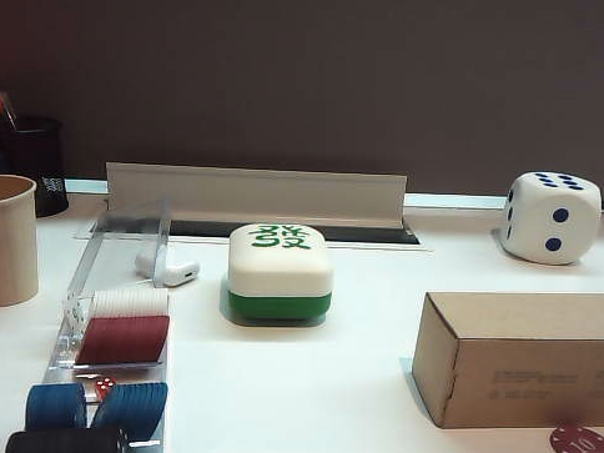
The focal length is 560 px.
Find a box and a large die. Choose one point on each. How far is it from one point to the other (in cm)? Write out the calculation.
Box: pixel (502, 358), depth ≈ 34.6 cm
Large die: pixel (552, 211), depth ≈ 59.0 cm
Gap across the image ≈ 19.3 cm
Depth gap = 59.0 - 34.6 = 24.4 cm
Straight-line distance = √(gap across the image² + depth gap²) = √(19.3² + 24.4²) = 31.1 cm
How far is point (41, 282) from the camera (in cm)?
52.1
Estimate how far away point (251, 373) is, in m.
0.41
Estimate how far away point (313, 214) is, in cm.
71.6
